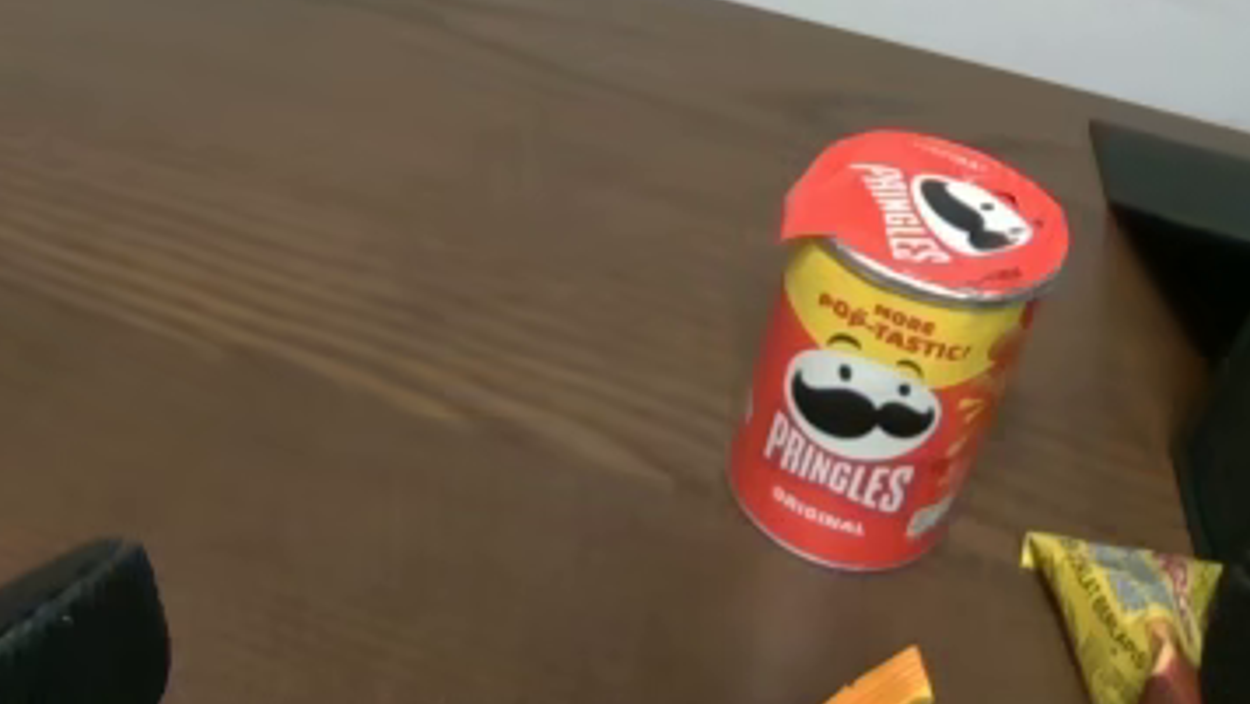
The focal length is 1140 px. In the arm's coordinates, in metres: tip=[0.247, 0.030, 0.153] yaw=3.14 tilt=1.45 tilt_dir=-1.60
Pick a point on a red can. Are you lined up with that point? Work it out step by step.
Red can: at (908, 362)
Going straight down, the gripper lands: below the image
Error right in the image ≈ 0.073 m
Error up in the image ≈ 0.144 m
Image right, in the arm's axes = (cos(yaw), sin(yaw)) = (cos(3.14), sin(3.14)) = (-1.000, 0.002)
Image up, in the arm's axes = (-sin(yaw), cos(yaw)) = (-0.002, -1.000)
Move = error right · image right + error up · image up = 0.073 · (-1.000, 0.002) + 0.144 · (-0.002, -1.000) = (-0.073, -0.144) m
New position = tip + move = (0.247, 0.030) + (-0.073, -0.144) = (0.174, -0.114) m
Length of the move = √((-0.073)² + (-0.144)²) = 0.161 m
Lined up (within 0.02 m)? 0.161 ≥ 0.02, so no
